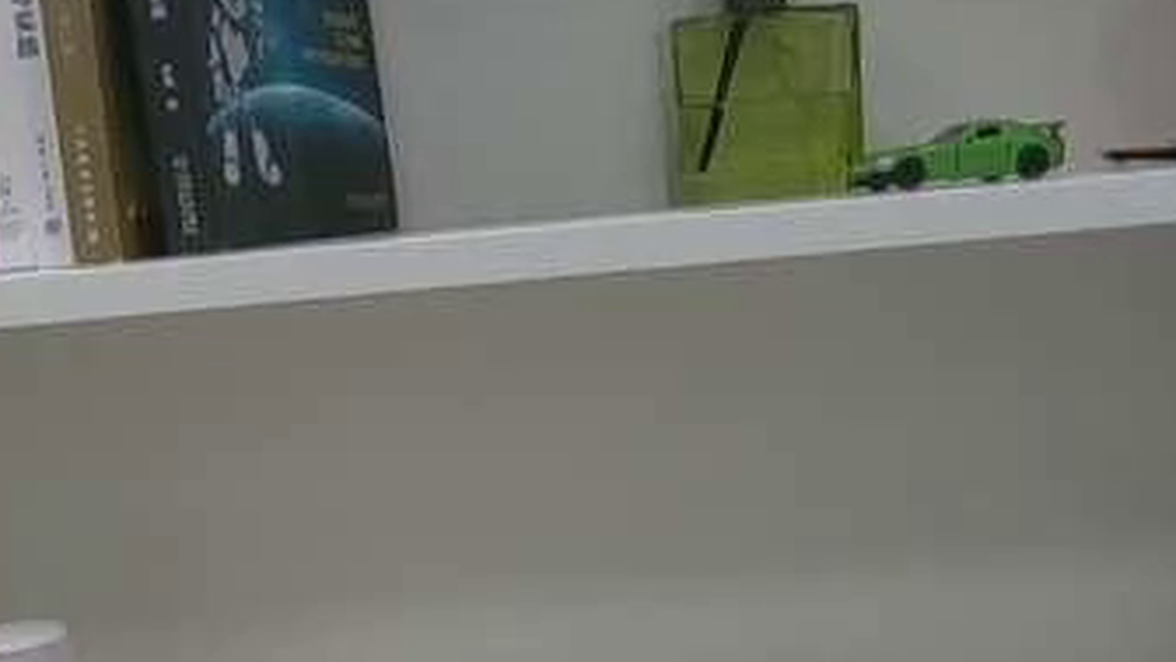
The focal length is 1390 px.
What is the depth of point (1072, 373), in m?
0.719
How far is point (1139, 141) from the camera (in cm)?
70.1
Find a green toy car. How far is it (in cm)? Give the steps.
Location: (964, 148)
Endpoints: (864, 161), (1067, 146)
Apparent span = √((1067 - 864)² + (161 - 146)²) = 204 px
Actual span ≈ 7.3 cm
Distance = focal length × actual span / apparent span = 1390 × 7.3 / 204 = 49.7 cm
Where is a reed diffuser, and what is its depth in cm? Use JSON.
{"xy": [761, 92], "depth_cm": 66.3}
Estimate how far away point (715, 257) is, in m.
0.457
